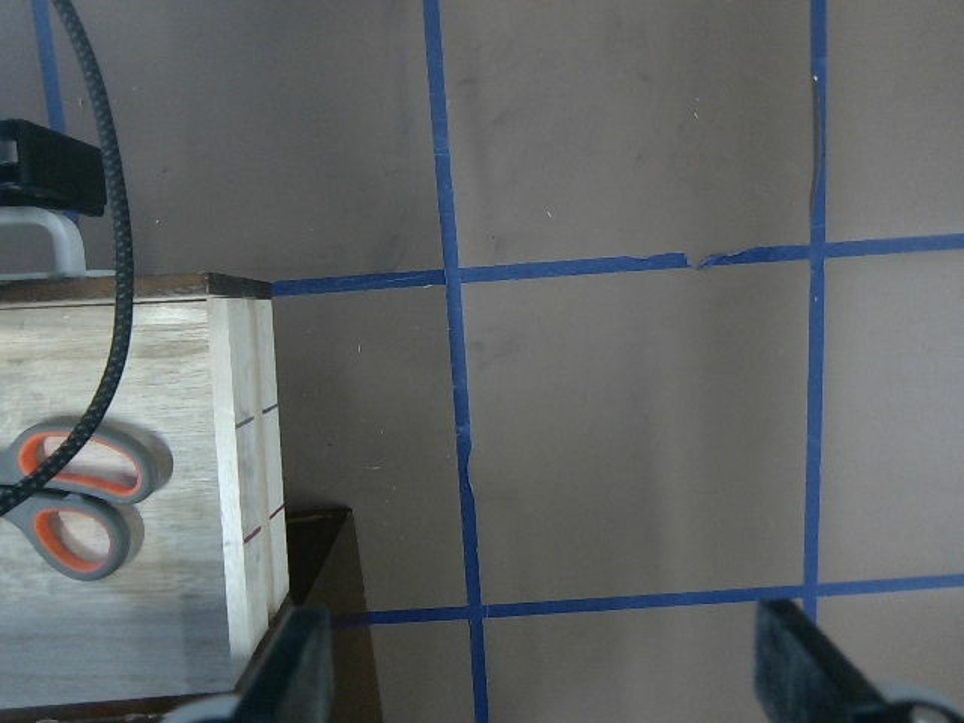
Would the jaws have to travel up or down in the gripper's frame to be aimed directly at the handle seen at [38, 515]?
down
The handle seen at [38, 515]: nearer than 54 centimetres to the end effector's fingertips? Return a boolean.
true
